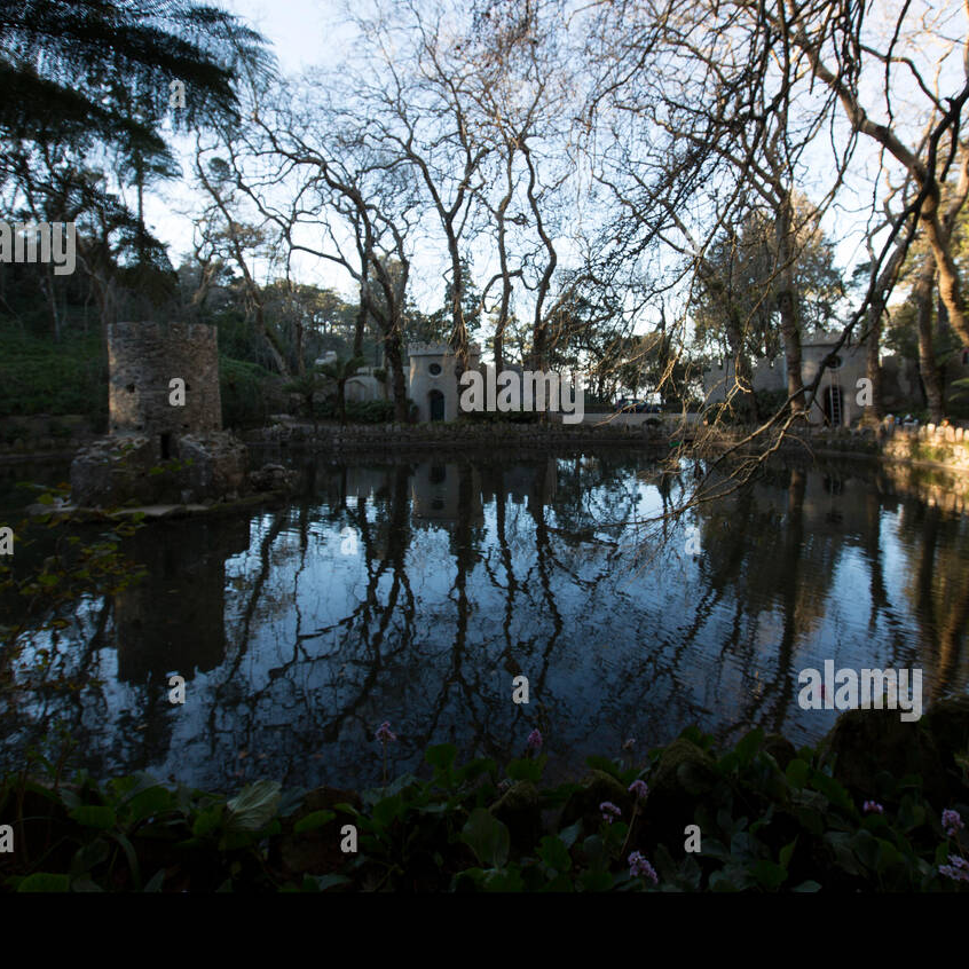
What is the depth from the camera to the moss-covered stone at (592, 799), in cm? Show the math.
Edge pixels: (563, 809), (631, 809)
Actual span across the line of sight ≈ 27.5 cm
Span in pixels = 631 − 563 = 68 px
Focal length ≈ 650 px
Distance = focal length × actual span / span in pixels = 650 × 27.5 / 68 = 262.9 cm
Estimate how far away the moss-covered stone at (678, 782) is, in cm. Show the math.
Edge pixels: (702, 745), (656, 823)
Actual span across the line of sight ≈ 35.2 cm
Span in pixels = √((702 − 656)² + (823 − 745)²) = 91 px
Distance = focal length × actual span / span in pixels = 650 × 35.2 / 91 = 251.4 cm
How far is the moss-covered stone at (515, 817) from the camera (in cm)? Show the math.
Edge pixels: (519, 781), (519, 852)
Actual span across the line of sight ≈ 28.0 cm
Span in pixels = 852 − 781 = 71 px
Distance = focal length × actual span / span in pixels = 650 × 28.0 / 71 = 256.3 cm
